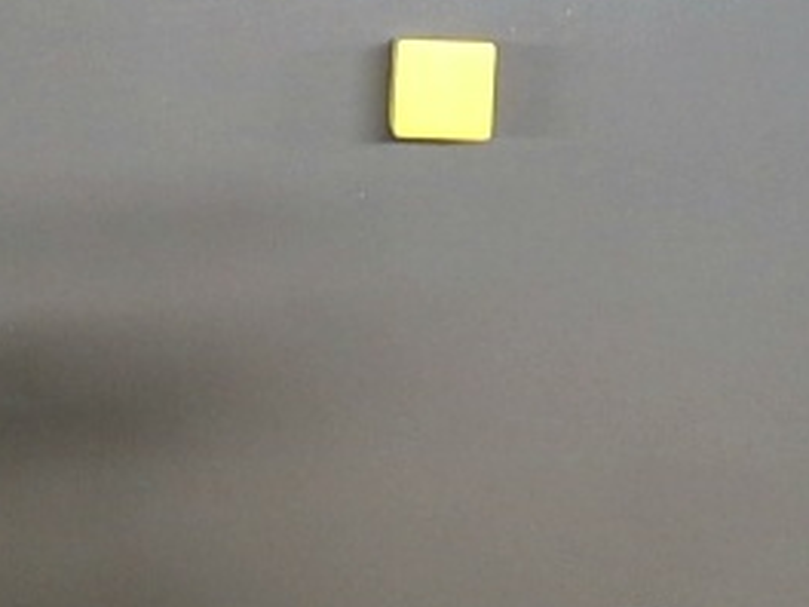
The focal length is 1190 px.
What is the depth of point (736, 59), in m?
0.65
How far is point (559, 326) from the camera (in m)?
0.67
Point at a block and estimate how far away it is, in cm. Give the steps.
Location: (439, 78)
Endpoints: (390, 91), (494, 91)
Apparent span = 494 - 390 = 104 px
True span ≈ 5.4 cm
Distance = focal length * true span / apparent span = 1190 * 5.4 / 104 = 61.8 cm
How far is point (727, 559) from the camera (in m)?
0.69
